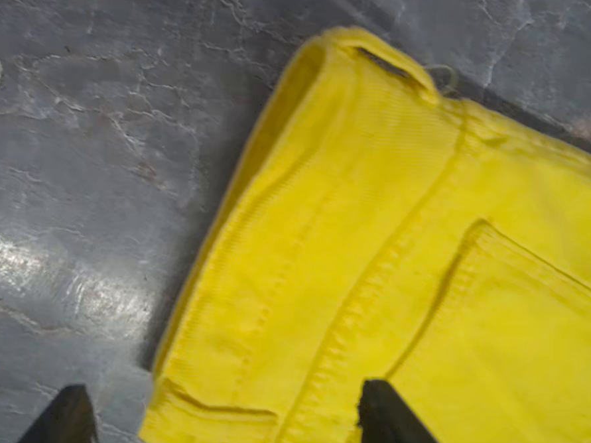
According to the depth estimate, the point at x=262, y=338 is 8 inches from the camera.
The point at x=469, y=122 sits 8 inches from the camera.
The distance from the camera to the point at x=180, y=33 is 7 inches.
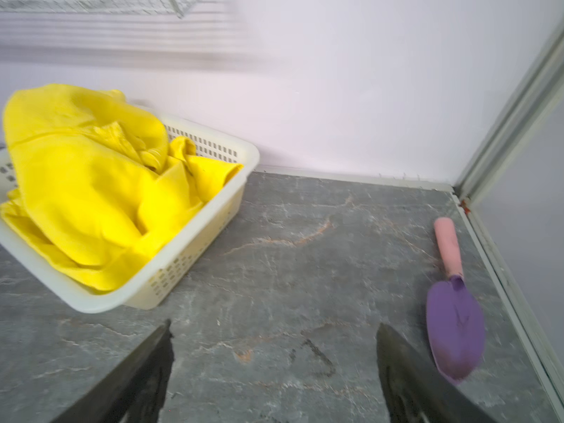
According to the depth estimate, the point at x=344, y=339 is 11 inches from the camera.
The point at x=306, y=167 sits 19 inches from the camera.
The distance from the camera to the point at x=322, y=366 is 10 inches.
